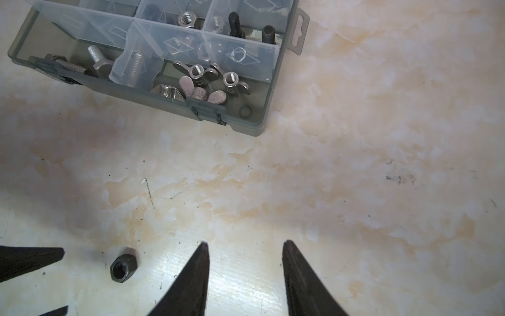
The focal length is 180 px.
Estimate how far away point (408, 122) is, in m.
0.18
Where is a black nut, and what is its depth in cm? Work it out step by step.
Position in the image: (123, 267)
Opposite edges: (114, 260), (131, 275)
Size in the image = sqrt((131 - 114)^2 + (275 - 260)^2) = 23 px
Real size: about 2.2 cm
Depth = focal length * real size / size in the image = 180 * 2.2 / 23 = 17.2 cm
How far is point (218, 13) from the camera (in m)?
0.18
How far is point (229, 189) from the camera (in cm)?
19.1
